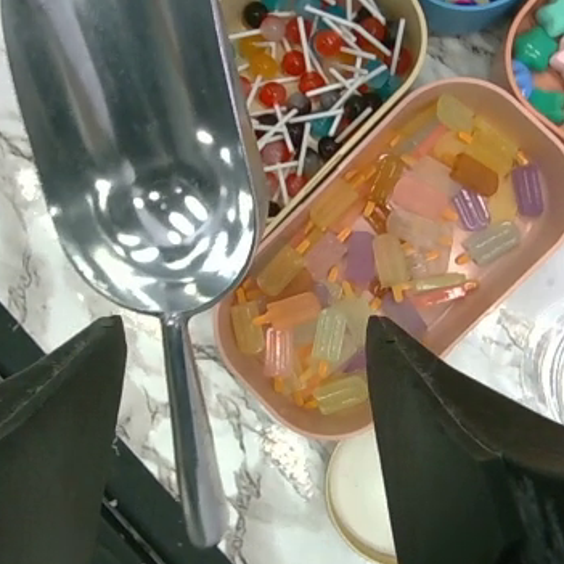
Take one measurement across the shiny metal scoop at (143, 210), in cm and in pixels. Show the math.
Physical size ≈ 5.7 cm
Edge pixels: (57, 233), (255, 182)
Size in pixels = √((255 − 57)² + (233 − 182)²) = 204 px
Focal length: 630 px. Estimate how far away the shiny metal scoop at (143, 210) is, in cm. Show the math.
Depth = focal length × physical size ÷ size in pixels = 630 × 5.7 ÷ 204 = 17.6 cm
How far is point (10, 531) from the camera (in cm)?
8.2
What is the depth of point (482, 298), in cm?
31.4
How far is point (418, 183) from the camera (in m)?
0.331
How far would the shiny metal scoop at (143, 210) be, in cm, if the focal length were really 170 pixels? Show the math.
Depth = focal length × physical size ÷ size in pixels = 170 × 5.7 ÷ 204 = 4.8 cm
